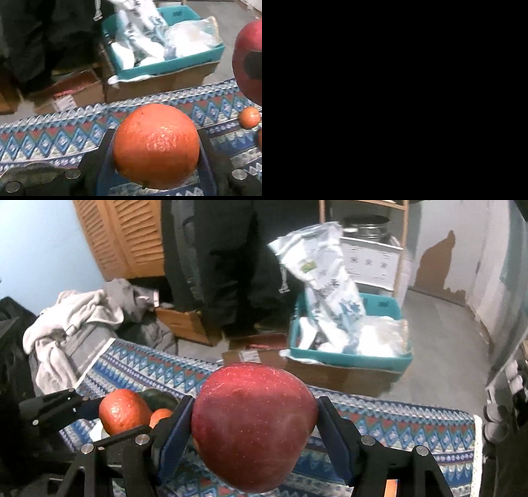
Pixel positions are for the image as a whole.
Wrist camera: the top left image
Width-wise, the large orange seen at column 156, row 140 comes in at 42 millimetres.
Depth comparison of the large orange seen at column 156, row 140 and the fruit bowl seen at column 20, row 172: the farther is the fruit bowl.
